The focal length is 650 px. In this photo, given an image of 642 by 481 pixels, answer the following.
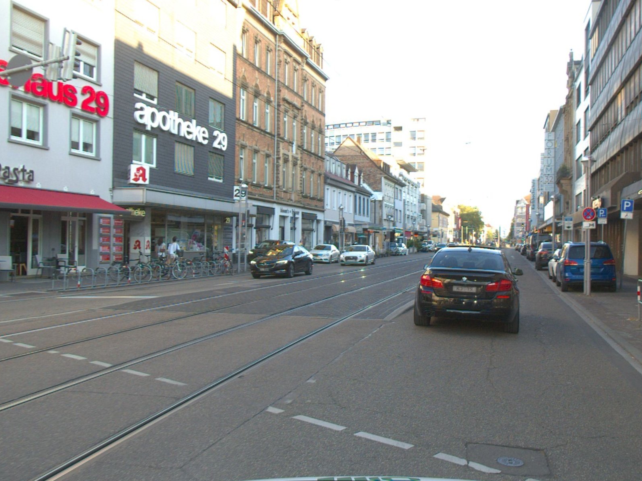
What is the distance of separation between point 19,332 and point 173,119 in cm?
2431

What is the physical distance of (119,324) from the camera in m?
11.8

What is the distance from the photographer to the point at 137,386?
265 inches

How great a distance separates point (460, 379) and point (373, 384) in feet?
3.58

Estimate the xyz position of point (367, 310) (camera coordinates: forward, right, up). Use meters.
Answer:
(14.41, 1.05, -1.49)

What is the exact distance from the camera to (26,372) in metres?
7.37

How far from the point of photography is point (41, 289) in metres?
20.9

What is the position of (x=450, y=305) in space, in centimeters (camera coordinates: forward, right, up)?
(1066, 214, -103)

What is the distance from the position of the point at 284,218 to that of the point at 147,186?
21027 mm

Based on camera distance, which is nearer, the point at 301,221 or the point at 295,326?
the point at 295,326

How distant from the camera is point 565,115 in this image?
227ft

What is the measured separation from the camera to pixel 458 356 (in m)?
8.95

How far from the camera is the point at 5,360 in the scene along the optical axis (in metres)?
8.25

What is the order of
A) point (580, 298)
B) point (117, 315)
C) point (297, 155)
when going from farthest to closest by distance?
point (297, 155) → point (580, 298) → point (117, 315)

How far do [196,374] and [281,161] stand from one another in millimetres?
43084

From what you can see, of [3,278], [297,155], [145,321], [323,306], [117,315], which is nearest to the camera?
[145,321]

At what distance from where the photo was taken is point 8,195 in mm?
21959

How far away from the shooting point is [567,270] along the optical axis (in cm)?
2276

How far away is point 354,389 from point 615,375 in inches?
139

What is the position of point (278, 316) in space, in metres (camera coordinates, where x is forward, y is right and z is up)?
(13.33, -0.86, -1.48)

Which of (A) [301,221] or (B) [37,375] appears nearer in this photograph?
(B) [37,375]

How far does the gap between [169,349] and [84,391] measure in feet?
8.15

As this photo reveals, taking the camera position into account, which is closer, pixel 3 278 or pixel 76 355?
pixel 76 355
